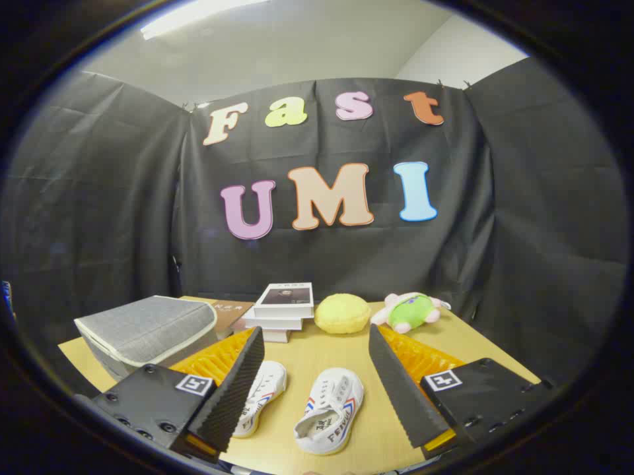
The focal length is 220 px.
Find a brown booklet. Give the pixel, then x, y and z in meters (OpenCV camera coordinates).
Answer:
(232, 313), at (-0.303, 0.305, 0.685)

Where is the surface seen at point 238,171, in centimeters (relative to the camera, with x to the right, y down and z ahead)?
(-44.0, -42.8, 110.6)

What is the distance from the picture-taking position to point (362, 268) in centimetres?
100.5

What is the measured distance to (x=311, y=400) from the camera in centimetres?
25.8

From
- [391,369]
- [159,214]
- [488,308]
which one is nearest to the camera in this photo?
[391,369]

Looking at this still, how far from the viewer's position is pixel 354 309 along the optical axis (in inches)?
22.94

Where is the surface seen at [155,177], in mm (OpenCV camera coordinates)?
(-943, -417, 962)

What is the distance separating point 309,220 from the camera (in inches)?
41.23

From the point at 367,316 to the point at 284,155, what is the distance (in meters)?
0.95

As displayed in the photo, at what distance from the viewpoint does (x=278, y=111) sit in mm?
1060

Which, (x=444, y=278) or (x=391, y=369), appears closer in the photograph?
(x=391, y=369)

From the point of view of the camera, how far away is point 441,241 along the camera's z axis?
35.39 inches

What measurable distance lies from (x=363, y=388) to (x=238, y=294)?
3.127ft

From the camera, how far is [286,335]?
0.55 m

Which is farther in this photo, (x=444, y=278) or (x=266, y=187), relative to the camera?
(x=266, y=187)

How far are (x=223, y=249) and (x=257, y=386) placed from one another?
37.05 inches

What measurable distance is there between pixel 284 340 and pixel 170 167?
129.9cm

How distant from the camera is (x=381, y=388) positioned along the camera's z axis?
308 millimetres
